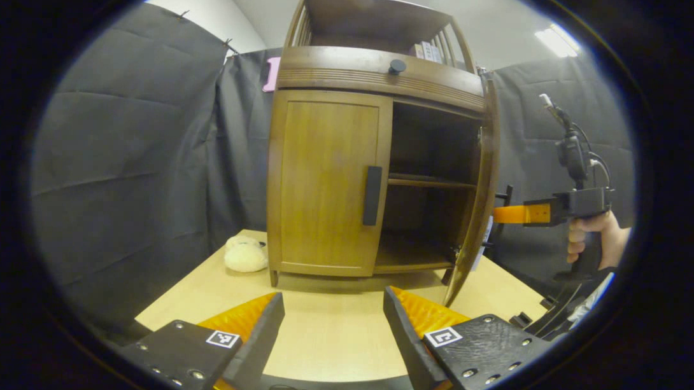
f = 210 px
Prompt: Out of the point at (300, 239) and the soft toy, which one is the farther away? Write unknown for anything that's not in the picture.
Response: the soft toy

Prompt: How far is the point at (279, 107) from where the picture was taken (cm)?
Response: approx. 43.0 centimeters

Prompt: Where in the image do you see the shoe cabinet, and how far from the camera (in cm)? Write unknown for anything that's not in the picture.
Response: (375, 147), 47.2 centimeters

